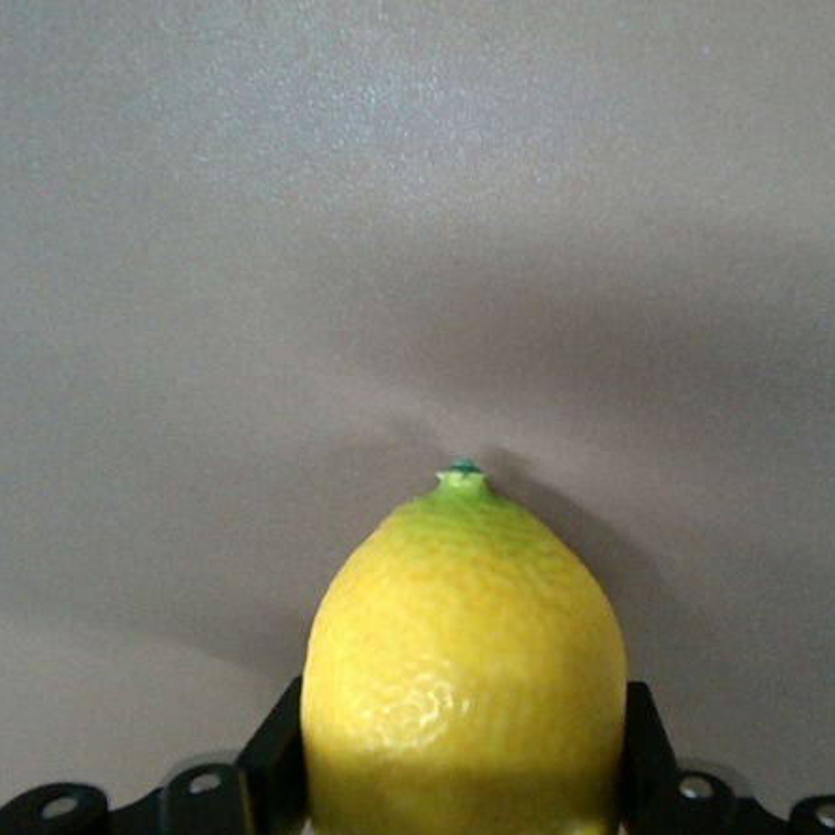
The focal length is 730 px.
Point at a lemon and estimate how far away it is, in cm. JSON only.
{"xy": [465, 691], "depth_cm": 11.7}
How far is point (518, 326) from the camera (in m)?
0.150
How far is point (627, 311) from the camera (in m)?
0.148
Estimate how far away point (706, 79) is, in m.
0.134
